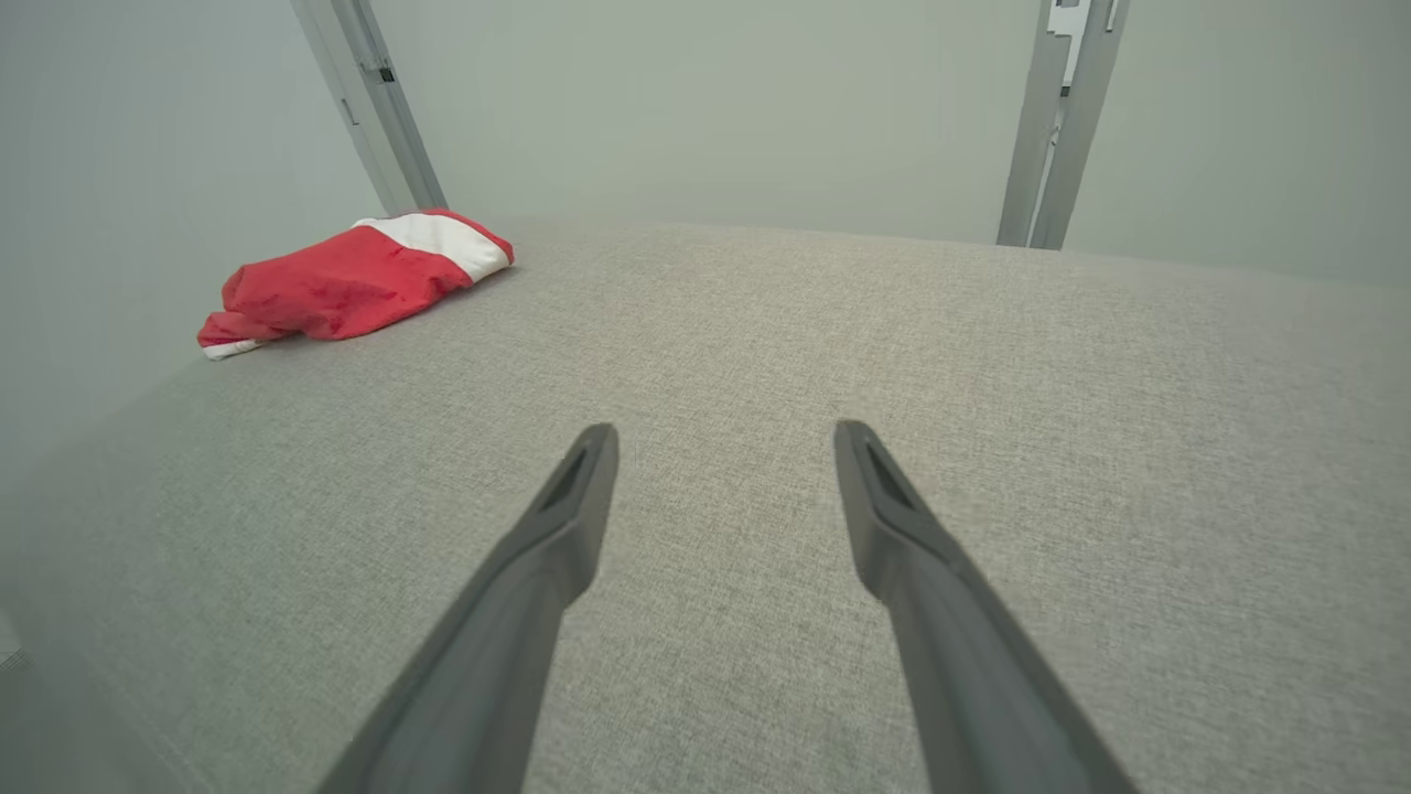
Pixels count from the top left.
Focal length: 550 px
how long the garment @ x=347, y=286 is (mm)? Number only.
243
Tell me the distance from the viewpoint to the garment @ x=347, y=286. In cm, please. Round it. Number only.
38
